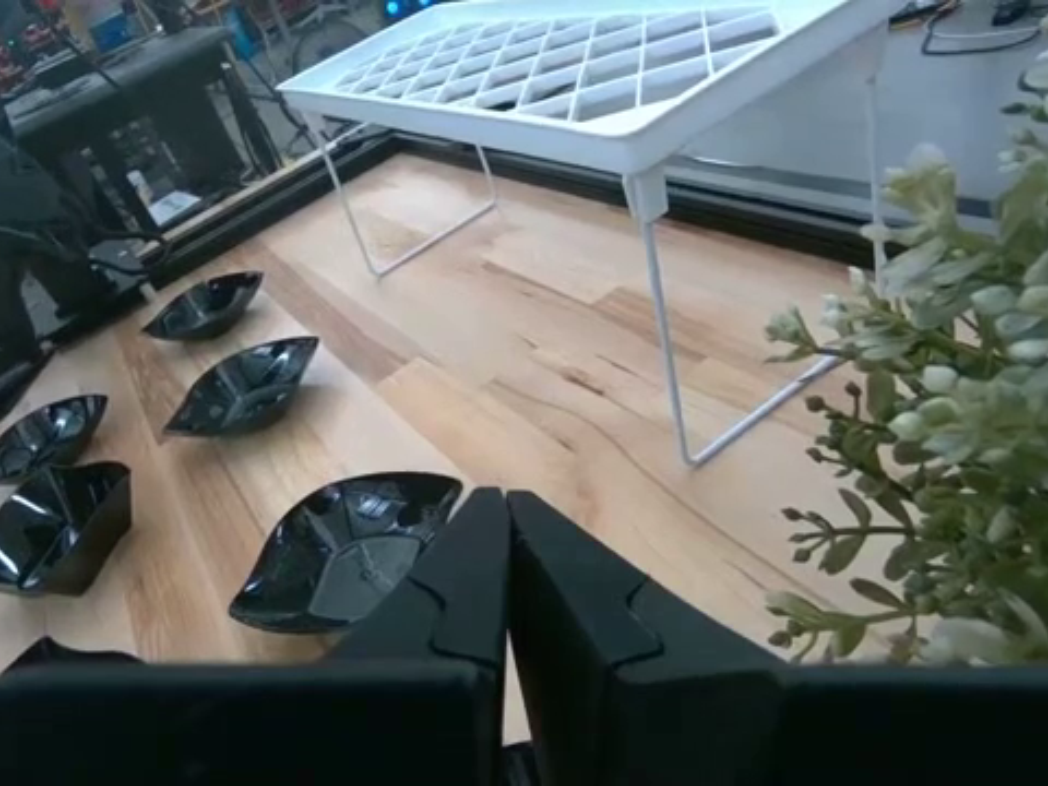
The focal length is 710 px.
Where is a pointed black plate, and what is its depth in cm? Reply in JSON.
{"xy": [346, 542], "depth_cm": 31.0}
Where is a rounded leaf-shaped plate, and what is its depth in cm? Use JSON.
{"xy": [46, 439], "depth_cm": 51.7}
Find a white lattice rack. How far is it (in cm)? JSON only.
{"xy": [575, 84], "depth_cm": 29.1}
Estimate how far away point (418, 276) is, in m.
0.535
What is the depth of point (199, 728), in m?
0.036
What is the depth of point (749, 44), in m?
0.254
